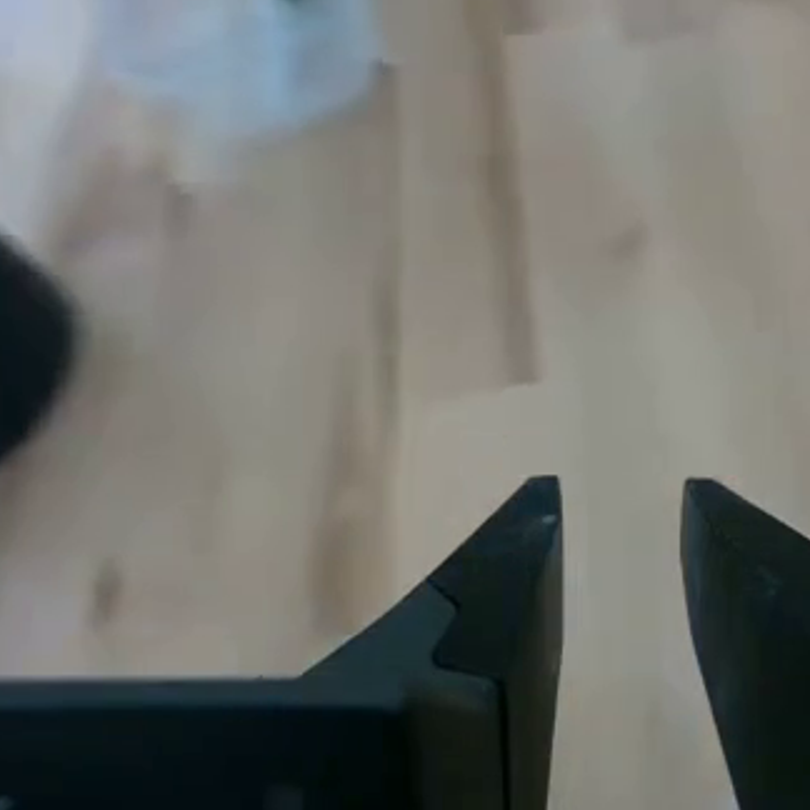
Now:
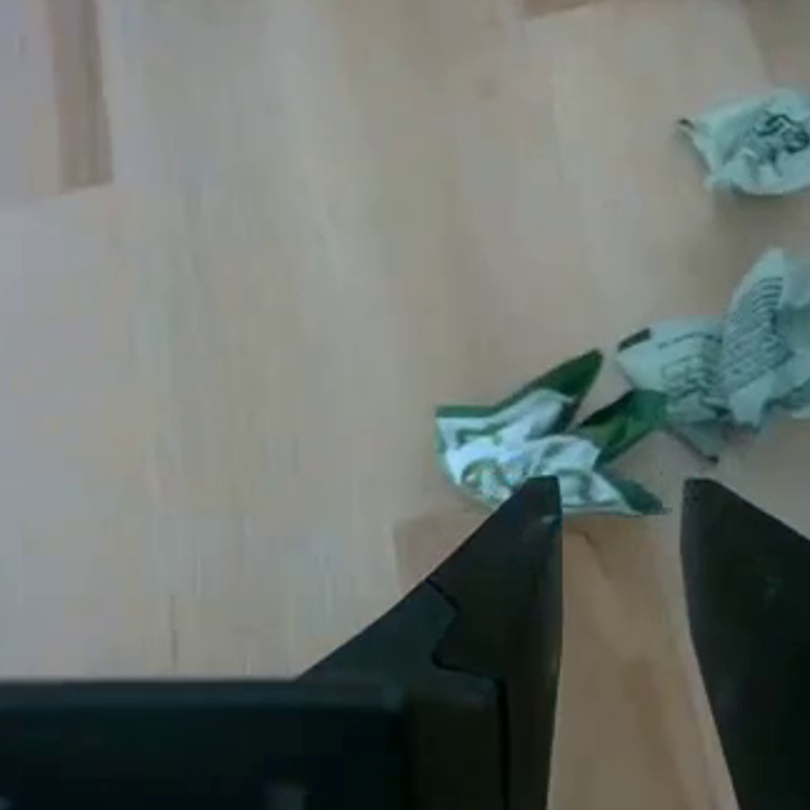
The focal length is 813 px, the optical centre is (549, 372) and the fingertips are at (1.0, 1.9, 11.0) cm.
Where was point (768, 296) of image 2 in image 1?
out of view
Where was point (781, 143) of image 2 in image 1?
out of view
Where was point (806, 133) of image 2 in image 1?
out of view
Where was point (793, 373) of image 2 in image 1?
out of view
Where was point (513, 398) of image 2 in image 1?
out of view
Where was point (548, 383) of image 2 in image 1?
out of view
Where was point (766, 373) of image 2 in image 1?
out of view
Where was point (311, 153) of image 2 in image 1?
[685, 373]
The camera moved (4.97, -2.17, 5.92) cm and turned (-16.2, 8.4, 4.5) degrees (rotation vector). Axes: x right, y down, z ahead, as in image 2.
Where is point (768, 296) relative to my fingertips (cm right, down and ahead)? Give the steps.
Same point in image 1: out of view, so can't triangulate
Estimated depth ≈ 12.1 cm
Right of the camera = (x − centre x) × depth / focal length = (768 − 549) × 12.1 / 813 = 3.3 cm
Down from the camera = (y − centre y) × depth / focal length = (296 − 372) × 12.1 / 813 = -1.1 cm
From the fingertips = (right, down, depth) − fingertips = (3.3, -1.1, 12.1) − (1.0, 1.9, 11.0) = (2.3, -3.0, 1.1) cm
Between the fingers? no
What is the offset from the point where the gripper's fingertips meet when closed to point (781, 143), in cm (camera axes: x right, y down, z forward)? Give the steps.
Same point in image 1: out of view, so can't triangulate
Estimated depth ≈ 13.5 cm
Right of the camera = (x − centre x) × depth / focal length = (781 − 549) × 13.5 / 813 = 3.9 cm
Down from the camera = (y − centre y) × depth / focal length = (143 − 372) × 13.5 / 813 = -3.8 cm
From the fingertips = (right, down, depth) − fingertips = (3.9, -3.8, 13.5) − (1.0, 1.9, 11.0) = (2.9, -5.7, 2.5) cm
Between the fingers? no
